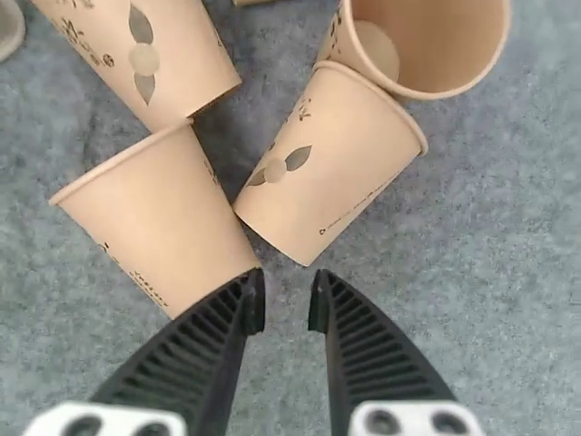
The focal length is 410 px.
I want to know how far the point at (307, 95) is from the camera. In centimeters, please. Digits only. 20.1
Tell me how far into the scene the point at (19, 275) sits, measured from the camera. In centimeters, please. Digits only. 22.1
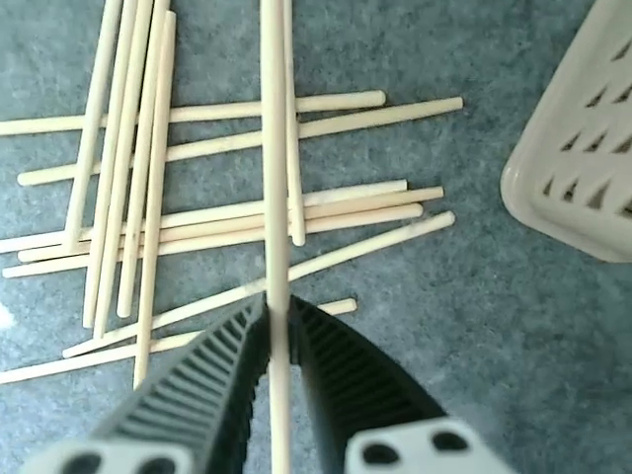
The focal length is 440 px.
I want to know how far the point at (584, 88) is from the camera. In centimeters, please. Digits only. 15.9
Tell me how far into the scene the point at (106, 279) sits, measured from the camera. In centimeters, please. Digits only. 19.8
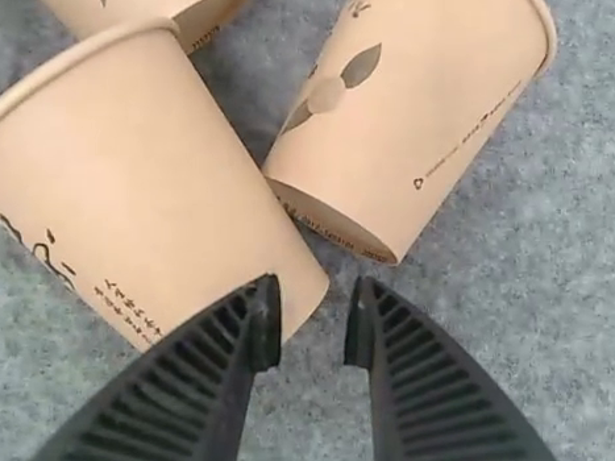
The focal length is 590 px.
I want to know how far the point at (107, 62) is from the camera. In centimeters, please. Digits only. 13.8
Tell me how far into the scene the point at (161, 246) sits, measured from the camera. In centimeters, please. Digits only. 14.5
